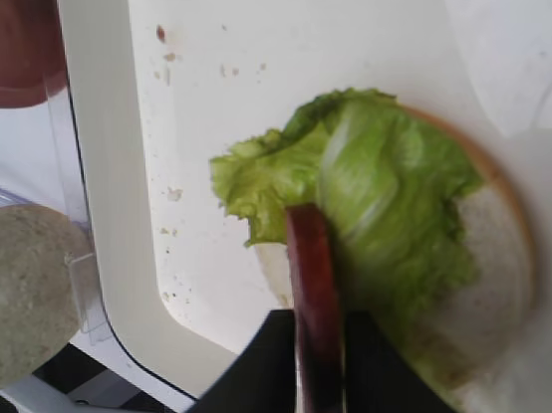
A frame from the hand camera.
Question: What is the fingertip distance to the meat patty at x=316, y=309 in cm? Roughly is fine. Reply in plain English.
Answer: Around 2 centimetres, I'd say.

